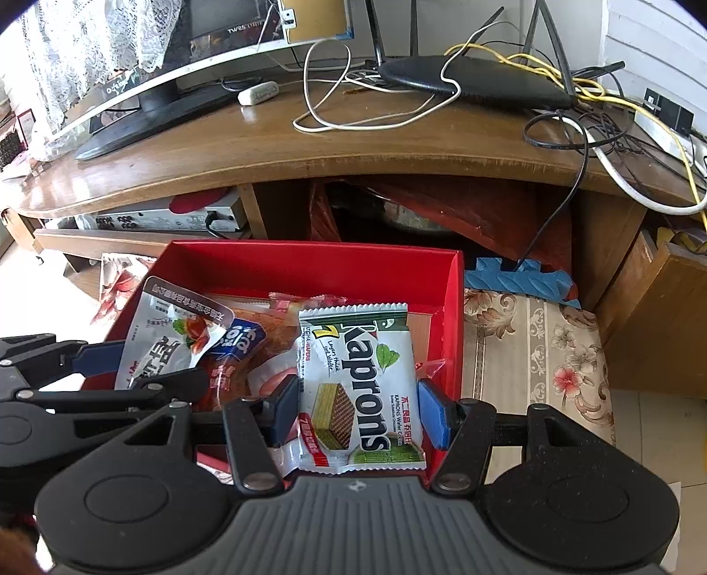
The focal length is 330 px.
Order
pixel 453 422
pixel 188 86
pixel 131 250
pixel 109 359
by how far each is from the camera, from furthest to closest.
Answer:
1. pixel 188 86
2. pixel 131 250
3. pixel 109 359
4. pixel 453 422

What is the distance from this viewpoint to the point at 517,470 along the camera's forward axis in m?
0.06

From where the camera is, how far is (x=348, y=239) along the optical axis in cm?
37.6

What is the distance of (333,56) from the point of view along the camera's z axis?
50.7cm

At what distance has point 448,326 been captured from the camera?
243mm

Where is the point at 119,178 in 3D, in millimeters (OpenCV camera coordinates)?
(-296, -160, 308)

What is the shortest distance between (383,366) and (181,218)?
1.102ft

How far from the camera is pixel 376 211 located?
0.38 metres

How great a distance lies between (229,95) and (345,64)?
223 mm

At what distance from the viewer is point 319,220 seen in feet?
1.15

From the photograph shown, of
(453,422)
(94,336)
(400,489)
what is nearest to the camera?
(400,489)

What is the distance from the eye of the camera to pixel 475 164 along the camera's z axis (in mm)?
221

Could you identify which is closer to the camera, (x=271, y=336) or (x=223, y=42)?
(x=271, y=336)

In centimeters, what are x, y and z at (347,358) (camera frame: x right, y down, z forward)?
(-0.4, 2.3, 14.4)

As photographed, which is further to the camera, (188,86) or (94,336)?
(188,86)

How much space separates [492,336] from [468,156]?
149 mm

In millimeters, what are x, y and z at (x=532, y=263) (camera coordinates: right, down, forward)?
(187, -46, 313)

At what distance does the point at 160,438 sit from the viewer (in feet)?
0.23

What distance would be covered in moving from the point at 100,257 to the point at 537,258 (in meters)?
0.62

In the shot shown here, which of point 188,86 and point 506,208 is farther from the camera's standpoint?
point 188,86

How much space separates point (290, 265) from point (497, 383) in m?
0.20

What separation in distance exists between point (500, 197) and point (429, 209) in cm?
8.9

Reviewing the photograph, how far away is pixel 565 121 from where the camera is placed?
238 mm
